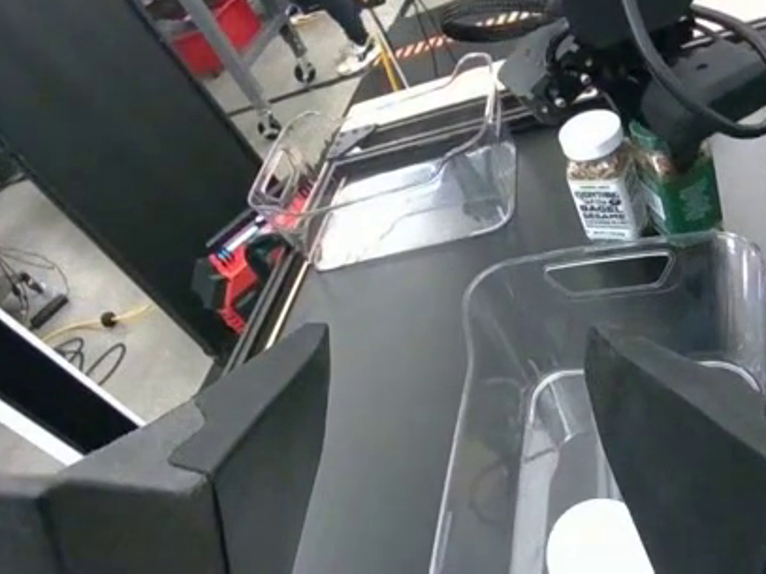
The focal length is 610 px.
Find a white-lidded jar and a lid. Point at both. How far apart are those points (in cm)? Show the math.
White-lidded jar: at (601, 172), depth ≈ 44.3 cm
Lid: at (590, 134), depth ≈ 44.3 cm
Offset in the image plane ≈ 2.9 cm
Depth offset = 44.3 - 44.3 = 0.0 cm
Straight-line distance = sqrt(offset in the image plane^2 + depth offset^2) = sqrt(2.9^2 + 0.0^2) = 2.9 cm
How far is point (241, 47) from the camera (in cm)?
305.1
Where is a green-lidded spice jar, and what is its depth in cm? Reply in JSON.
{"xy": [682, 194], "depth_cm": 43.0}
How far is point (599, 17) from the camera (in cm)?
28.8
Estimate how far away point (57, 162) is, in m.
1.512
